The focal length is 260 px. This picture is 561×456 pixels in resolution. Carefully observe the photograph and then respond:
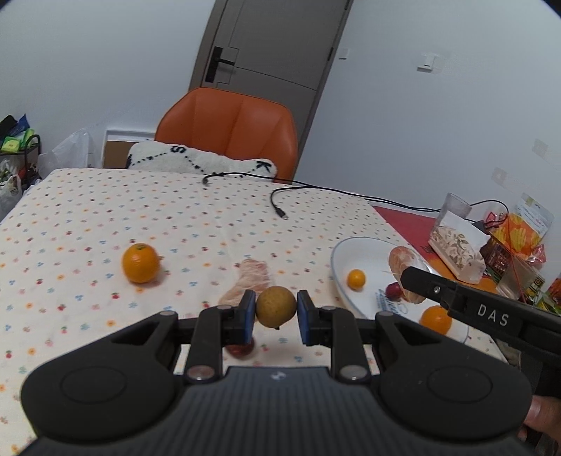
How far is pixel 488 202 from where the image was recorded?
689mm

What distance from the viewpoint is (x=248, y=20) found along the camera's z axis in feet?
3.914

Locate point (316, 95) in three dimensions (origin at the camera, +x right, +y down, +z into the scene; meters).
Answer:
(0.268, -0.982, 1.645)

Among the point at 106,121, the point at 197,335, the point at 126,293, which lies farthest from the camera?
the point at 106,121

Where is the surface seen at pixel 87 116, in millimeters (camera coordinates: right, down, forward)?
(-1182, -728, 1173)

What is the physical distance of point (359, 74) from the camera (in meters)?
1.293

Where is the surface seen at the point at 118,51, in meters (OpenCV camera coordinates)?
(-0.942, -1.081, 1.030)

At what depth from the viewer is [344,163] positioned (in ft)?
4.740

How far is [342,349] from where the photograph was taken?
0.238 ft

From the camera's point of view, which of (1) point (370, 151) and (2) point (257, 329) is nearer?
(2) point (257, 329)

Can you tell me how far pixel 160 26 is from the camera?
104.5 cm

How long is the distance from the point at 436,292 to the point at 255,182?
44.9 cm

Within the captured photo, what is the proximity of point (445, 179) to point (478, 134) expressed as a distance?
240 mm

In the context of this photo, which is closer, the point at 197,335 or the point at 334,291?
the point at 197,335

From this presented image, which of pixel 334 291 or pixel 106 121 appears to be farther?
pixel 106 121

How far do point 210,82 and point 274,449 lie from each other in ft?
5.573

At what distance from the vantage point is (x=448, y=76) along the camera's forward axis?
0.787m

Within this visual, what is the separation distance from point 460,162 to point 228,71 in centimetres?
136.9

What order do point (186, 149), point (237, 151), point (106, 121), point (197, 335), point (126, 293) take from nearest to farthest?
point (197, 335) < point (126, 293) < point (186, 149) < point (237, 151) < point (106, 121)

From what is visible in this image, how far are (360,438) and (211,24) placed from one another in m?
1.745

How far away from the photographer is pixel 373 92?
1208 mm

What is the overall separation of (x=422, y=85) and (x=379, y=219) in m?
0.855

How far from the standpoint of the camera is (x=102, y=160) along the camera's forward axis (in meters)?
1.282
